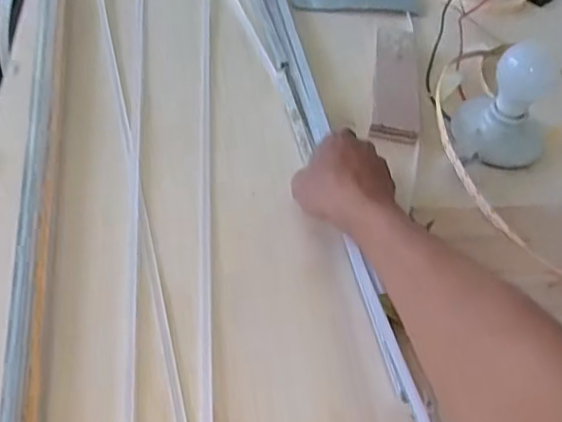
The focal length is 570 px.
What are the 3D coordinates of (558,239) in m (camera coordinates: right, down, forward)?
(0.257, 0.027, 0.524)

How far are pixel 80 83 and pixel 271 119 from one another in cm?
21.4

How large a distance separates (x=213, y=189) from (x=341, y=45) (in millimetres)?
277

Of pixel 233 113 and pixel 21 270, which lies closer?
pixel 21 270

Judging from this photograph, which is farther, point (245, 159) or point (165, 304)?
point (245, 159)

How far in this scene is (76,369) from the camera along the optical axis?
15.61 inches

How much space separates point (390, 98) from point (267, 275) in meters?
0.265

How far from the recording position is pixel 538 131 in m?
0.605

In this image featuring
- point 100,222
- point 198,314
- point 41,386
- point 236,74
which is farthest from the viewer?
point 236,74

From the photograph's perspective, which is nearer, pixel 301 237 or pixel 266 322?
pixel 266 322

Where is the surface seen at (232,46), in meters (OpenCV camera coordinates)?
(-0.058, -0.197, 0.677)

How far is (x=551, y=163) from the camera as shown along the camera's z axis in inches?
23.19

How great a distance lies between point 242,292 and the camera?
0.459 meters

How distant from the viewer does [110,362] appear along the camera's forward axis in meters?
0.404

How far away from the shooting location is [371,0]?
2.512 feet

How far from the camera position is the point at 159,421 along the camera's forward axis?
379mm

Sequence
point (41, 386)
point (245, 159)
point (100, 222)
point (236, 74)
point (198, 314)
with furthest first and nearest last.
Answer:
point (236, 74)
point (245, 159)
point (100, 222)
point (198, 314)
point (41, 386)

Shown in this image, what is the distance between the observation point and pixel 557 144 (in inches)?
23.70

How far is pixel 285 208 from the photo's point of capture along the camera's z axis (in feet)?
1.675

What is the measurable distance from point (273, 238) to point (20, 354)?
8.45 inches

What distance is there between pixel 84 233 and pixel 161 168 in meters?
0.099

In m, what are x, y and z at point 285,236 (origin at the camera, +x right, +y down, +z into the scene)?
(0.004, 0.022, 0.493)

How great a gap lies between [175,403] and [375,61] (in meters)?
0.449
